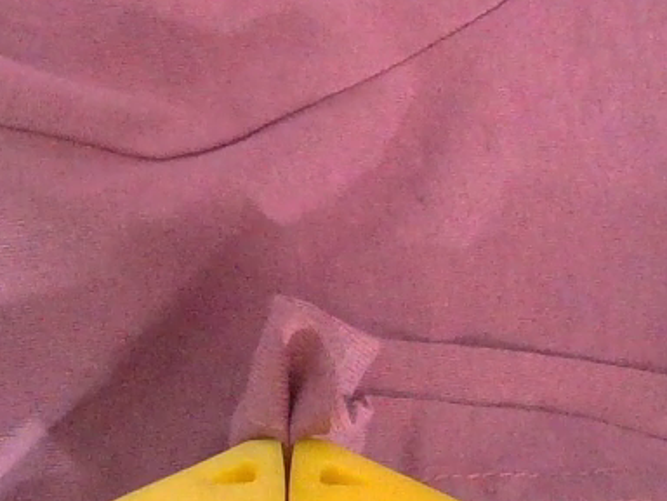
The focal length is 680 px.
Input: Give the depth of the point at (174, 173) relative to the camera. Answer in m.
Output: Maybe 0.127 meters.
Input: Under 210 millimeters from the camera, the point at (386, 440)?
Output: yes
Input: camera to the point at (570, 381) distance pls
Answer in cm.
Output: Looks like 13.8 centimeters.
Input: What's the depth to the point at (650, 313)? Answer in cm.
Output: It's 14.1 centimeters away.
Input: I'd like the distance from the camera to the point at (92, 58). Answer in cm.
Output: Roughly 12.8 centimeters.
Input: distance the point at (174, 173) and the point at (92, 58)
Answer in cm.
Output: ~2.8 centimeters
